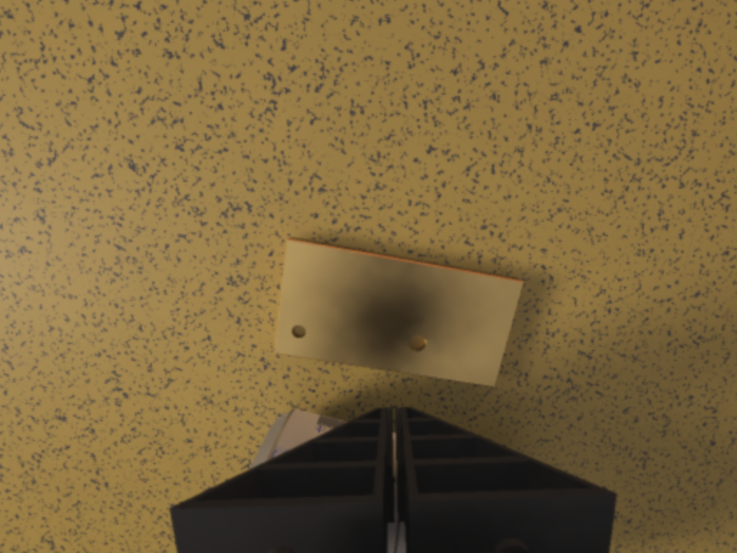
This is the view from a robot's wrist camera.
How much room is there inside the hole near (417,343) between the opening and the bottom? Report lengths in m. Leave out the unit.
0.004
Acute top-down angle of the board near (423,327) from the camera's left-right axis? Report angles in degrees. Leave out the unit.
9
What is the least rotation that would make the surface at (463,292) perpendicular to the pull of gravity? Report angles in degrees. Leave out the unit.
0
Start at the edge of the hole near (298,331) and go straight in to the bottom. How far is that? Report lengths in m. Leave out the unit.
0.004
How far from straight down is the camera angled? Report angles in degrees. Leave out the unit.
11
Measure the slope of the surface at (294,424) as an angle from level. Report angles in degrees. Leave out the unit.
83
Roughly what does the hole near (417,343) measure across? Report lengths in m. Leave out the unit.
0.007
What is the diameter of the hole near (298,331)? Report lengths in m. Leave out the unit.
0.005
